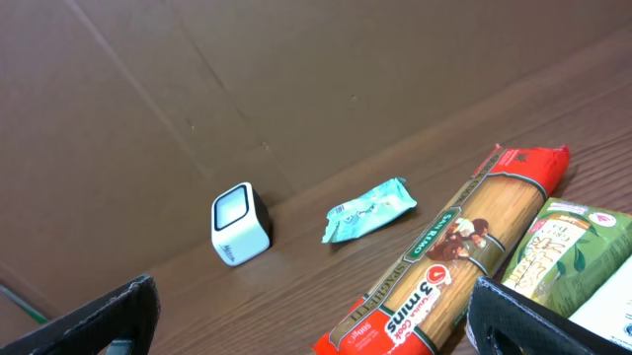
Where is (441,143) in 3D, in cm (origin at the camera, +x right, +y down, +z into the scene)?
(21.2, -5.4, 52.6)

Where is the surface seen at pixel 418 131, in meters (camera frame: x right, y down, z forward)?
(0.202, -0.086, 0.615)

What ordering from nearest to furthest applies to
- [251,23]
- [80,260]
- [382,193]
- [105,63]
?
[382,193], [251,23], [105,63], [80,260]

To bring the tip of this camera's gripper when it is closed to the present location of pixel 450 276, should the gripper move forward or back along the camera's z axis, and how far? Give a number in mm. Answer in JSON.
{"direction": "forward", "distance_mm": 171}

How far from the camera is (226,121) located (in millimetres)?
630

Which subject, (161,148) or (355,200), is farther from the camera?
(161,148)

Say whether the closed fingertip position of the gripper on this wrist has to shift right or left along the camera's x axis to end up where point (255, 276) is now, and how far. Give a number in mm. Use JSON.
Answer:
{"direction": "left", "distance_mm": 89}

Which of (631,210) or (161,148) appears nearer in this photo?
(631,210)

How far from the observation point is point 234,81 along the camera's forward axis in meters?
0.596

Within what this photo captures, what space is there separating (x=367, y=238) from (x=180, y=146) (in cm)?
43.9

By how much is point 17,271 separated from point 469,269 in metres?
1.069

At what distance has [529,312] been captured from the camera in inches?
2.76

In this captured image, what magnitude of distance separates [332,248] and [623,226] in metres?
0.303

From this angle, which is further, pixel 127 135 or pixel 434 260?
pixel 127 135

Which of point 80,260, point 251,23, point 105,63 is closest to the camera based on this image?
point 251,23

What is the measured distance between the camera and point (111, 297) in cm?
7.7

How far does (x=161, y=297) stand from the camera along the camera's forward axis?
24.08 inches

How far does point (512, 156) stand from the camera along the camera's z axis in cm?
34.1

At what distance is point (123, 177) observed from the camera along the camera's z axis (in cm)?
69.1

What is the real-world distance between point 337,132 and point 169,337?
44.7cm

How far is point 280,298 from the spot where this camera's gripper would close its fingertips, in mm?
348

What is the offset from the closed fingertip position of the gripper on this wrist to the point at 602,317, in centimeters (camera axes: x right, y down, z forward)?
(17.3, 4.9, 9.5)

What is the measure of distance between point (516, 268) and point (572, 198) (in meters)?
0.145

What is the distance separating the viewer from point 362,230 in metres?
0.428

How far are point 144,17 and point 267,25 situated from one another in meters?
0.216

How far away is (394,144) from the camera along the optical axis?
62.1 centimetres

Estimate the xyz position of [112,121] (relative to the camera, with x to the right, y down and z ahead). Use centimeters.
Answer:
(-40.5, -11.0, 64.0)
